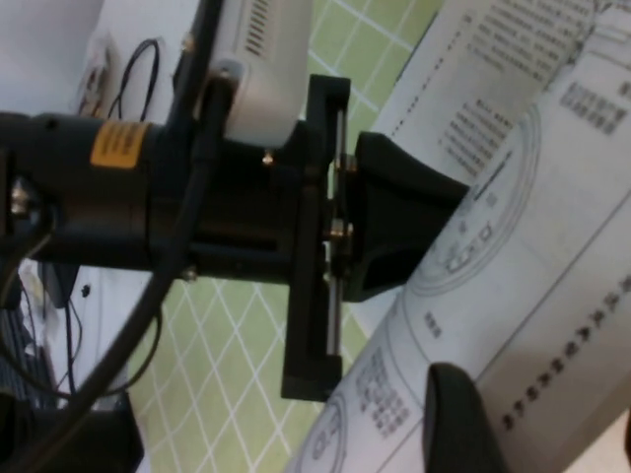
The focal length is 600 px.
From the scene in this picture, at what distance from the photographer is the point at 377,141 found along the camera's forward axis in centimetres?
22.1

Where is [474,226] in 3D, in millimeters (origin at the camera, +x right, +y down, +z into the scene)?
(38, -6, 144)

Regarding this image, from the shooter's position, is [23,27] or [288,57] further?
[23,27]

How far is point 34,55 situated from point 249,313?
89.6 centimetres

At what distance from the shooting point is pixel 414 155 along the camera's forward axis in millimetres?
313

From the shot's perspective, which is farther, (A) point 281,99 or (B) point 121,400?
(B) point 121,400

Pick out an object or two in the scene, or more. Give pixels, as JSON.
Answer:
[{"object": "page", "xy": [533, 275]}]

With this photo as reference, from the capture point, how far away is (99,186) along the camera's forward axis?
0.647 ft

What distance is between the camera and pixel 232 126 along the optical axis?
15.0cm

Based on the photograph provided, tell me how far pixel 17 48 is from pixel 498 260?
1.151m

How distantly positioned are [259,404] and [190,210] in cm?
27.6

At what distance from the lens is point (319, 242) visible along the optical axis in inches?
7.85

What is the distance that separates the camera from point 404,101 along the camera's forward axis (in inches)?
13.26

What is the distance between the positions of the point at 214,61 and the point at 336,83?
0.351ft

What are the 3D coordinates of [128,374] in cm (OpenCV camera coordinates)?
(-17.7, 11.9, 57.3)

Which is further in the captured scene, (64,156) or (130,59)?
(130,59)

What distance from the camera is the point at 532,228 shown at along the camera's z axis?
0.416ft

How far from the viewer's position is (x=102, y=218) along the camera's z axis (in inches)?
7.83
